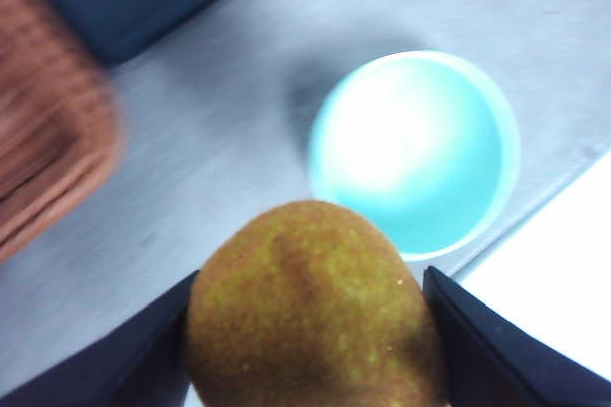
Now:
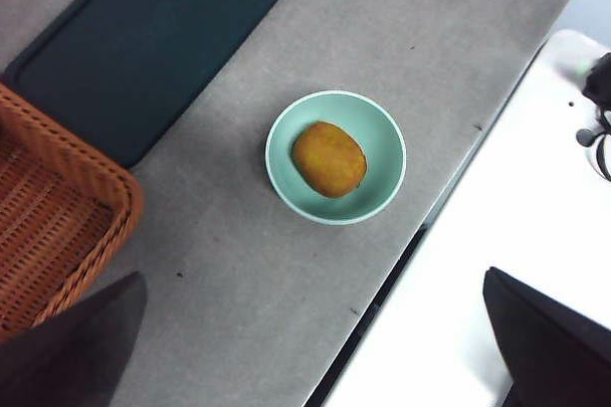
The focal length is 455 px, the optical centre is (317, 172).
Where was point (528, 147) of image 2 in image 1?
out of view
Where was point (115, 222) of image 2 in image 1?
[67, 171]
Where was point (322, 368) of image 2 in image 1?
hidden
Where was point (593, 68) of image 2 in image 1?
out of view
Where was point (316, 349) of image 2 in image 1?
hidden
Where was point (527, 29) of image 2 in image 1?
out of view
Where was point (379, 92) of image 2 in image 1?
[490, 65]
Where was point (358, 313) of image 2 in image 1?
hidden
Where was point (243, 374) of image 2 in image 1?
hidden
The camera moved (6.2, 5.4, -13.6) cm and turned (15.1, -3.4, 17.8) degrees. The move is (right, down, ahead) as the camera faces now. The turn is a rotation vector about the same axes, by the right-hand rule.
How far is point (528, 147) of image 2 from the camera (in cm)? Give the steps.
Same point in image 1: out of view, so can't triangulate
Depth ~ 45.2 cm
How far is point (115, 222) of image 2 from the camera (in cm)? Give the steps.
Same point in image 1: (67, 171)
Lens distortion: small
With the camera's turn undone = (67, 171) rotated by (-15.1, 3.4, -17.8) degrees = (119, 366)
Shift in y = 366 - 222 = 144 px
Pixels from centre = 366 - 172 = 194 px
Depth = (focal length * move down - pixels from centre * move ahead) / shift = (455 * 5.4 - 194 * (-13.6)) / 144 = (2457 - (-2638.4)) / 144 = 5095.4 / 144 = 35.4 cm
